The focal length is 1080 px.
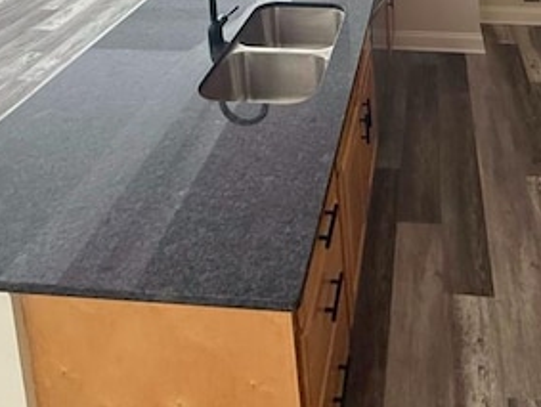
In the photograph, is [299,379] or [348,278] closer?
[299,379]

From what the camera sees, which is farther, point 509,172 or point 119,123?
point 509,172

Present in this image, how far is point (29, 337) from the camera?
7.22 ft

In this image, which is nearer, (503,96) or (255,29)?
(255,29)

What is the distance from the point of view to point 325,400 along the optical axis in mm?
2468

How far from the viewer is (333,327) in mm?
2670

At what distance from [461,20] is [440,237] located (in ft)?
9.26

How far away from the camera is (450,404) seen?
9.65 ft

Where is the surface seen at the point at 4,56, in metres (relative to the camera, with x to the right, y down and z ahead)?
(-1.70, -0.95, 7.22)

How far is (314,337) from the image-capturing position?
234 centimetres

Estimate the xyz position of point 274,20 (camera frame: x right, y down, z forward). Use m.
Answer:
(0.02, -0.67, 3.98)

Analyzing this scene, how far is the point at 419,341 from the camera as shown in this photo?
329cm

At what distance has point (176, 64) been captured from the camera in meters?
3.29

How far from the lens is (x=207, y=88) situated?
10.7ft

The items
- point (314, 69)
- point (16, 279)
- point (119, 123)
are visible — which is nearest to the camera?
point (16, 279)

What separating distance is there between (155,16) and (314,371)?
194cm

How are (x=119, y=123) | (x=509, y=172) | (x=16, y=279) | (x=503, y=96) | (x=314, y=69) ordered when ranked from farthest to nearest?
1. (x=503, y=96)
2. (x=509, y=172)
3. (x=314, y=69)
4. (x=119, y=123)
5. (x=16, y=279)

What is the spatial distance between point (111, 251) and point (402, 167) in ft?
9.25

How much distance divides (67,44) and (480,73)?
2.88m

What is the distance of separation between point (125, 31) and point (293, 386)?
1.93 metres

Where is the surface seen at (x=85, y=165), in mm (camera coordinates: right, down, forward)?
(-416, -85, 2504)

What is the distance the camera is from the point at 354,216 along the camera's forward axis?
335cm

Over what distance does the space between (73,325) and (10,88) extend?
4.55 m
